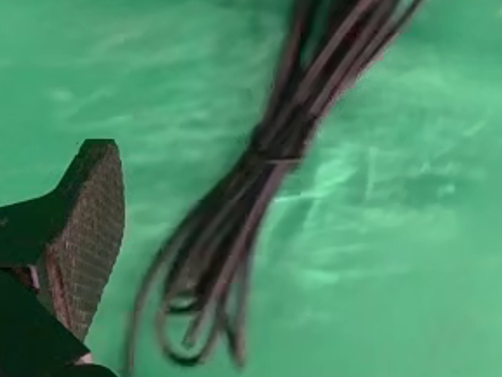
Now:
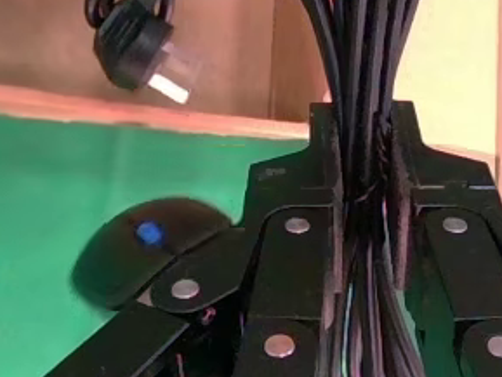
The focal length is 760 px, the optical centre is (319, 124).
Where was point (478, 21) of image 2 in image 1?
out of view
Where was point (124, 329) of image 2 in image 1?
on the gripper
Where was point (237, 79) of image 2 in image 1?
out of view
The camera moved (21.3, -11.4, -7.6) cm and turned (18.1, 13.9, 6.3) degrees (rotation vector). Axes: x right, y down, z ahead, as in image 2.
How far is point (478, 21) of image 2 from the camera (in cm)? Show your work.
In image 1: out of view, so can't triangulate
Depth ≈ 51.6 cm
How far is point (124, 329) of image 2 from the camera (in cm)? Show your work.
In image 1: it moves with the camera, so can't triangulate
Depth ≈ 9.5 cm
